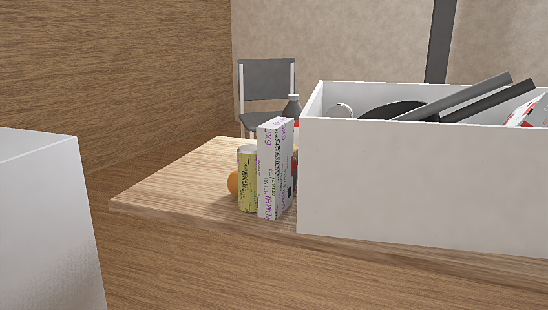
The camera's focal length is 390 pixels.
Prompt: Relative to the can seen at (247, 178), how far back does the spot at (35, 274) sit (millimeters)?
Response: 370 millimeters

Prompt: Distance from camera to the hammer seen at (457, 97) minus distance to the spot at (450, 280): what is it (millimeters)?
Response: -1017 millimeters

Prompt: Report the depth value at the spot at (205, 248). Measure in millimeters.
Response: 2036 millimeters

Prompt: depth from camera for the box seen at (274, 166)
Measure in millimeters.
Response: 727 millimeters

